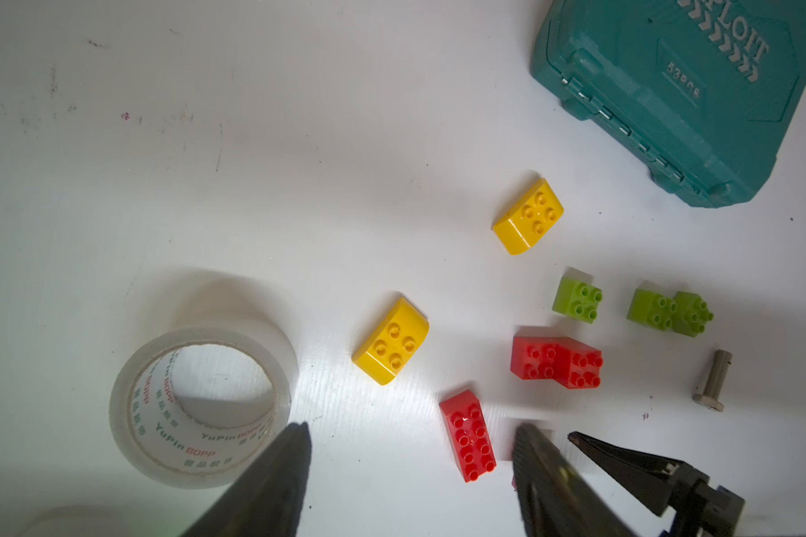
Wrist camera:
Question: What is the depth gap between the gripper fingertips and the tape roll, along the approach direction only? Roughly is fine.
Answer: approx. 6cm

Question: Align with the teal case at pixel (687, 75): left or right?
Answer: right

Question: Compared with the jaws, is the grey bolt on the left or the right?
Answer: right

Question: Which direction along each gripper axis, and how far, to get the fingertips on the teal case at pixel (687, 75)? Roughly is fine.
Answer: right 22cm, then up 11cm, then forward 22cm

